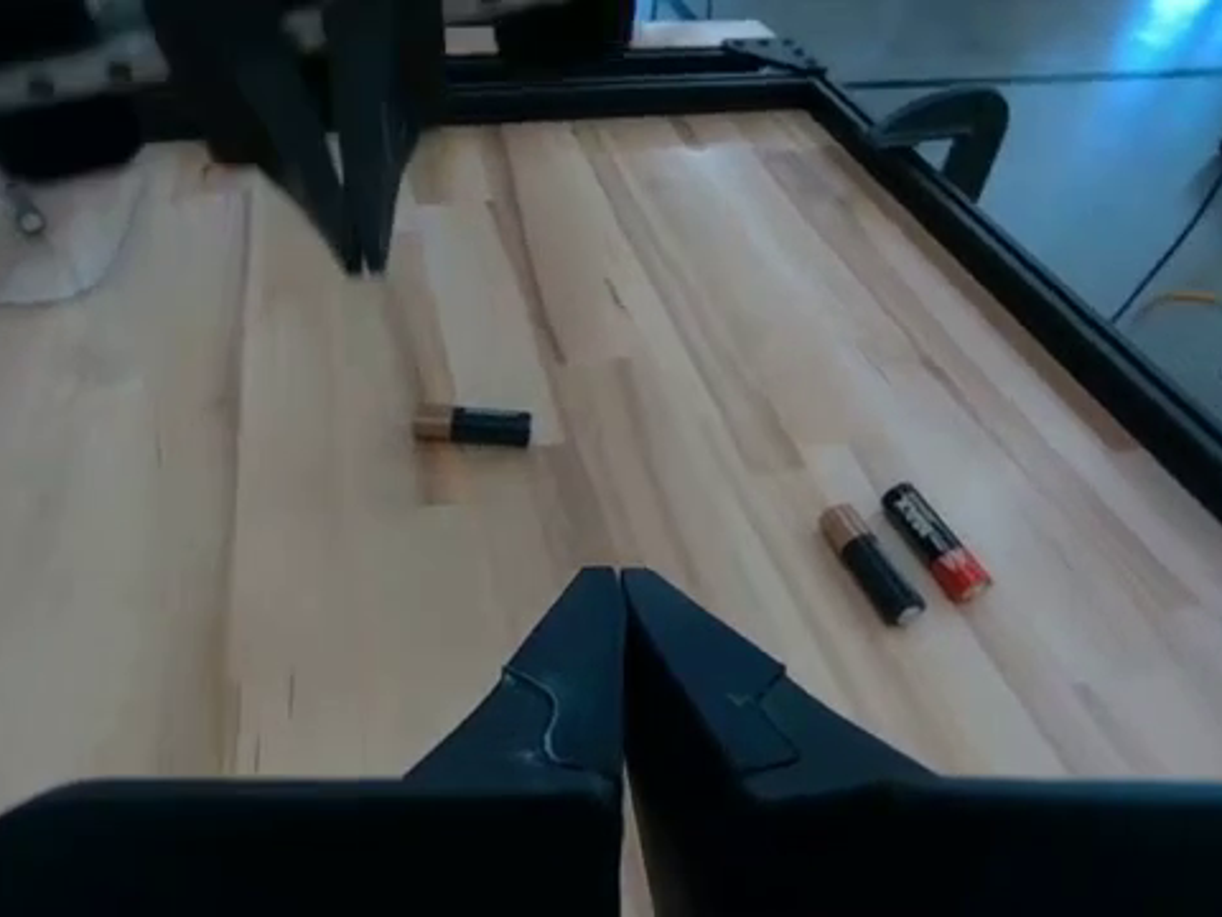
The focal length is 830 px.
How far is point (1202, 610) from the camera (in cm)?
29.9
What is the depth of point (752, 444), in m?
0.352
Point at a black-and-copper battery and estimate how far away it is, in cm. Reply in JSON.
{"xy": [897, 602], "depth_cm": 28.6}
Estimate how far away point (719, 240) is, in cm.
46.6
